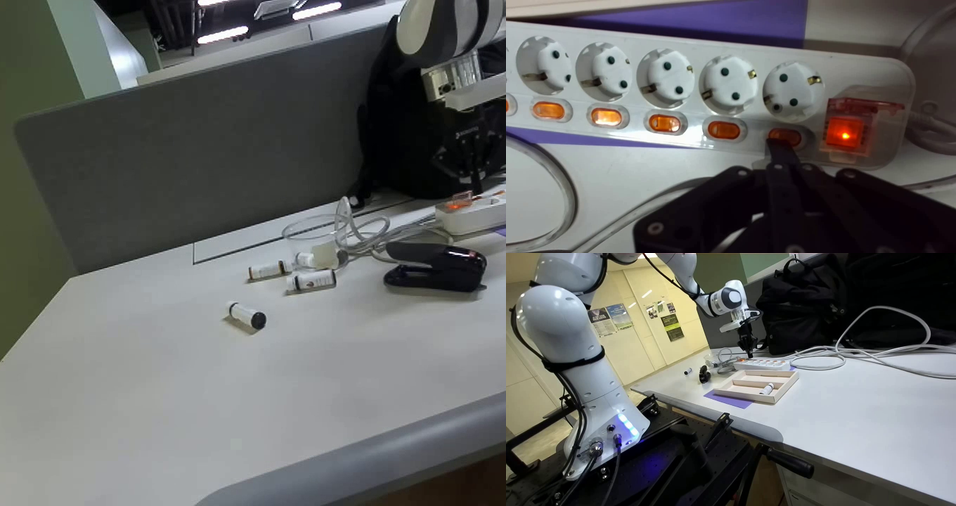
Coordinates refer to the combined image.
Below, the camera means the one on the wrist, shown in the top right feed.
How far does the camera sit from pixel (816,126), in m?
About 0.174 m.

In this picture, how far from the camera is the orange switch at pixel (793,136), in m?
About 0.176 m.

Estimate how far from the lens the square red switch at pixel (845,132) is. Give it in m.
About 0.172 m.

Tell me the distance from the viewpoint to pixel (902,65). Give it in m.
About 0.156 m.

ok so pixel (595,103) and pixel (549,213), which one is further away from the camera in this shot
Pixel (549,213).

